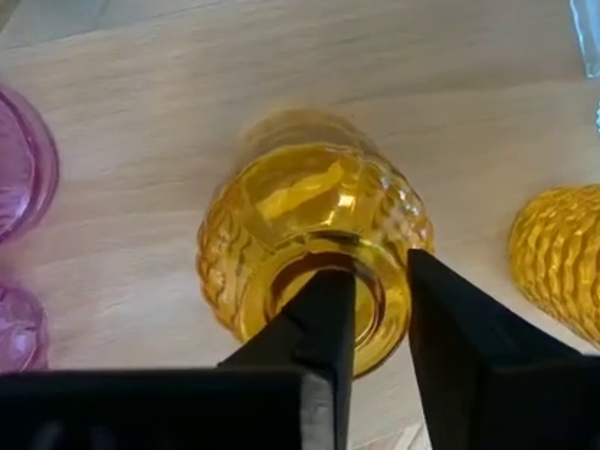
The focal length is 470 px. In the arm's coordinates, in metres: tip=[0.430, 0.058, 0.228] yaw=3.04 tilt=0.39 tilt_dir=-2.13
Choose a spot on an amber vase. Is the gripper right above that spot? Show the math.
Amber vase: at (307, 256)
Spot straight below the gripper: (383, 270)
Offset right in the image ≈ -0.019 m
Offset up in the image ≈ 0.005 m
Image right, in the arm's axes = (cos(yaw), sin(yaw)) = (cos(3.04), sin(3.04)) = (-0.995, 0.101)
Image up, in the arm's axes = (-sin(yaw), cos(yaw)) = (-0.101, -0.995)
Move = offset right * image right + offset up * image up = -0.019 * (-0.995, 0.101) + 0.005 * (-0.101, -0.995) = (0.018, -0.007) m
Target = tip + move = (0.430, 0.058) + (0.018, -0.007) = (0.448, 0.051) m
Distance to move = sqrt(0.018^2 + (-0.007)^2) = 0.019 m
Lined up (within 0.02 m)? 0.019 < 0.02, so yes
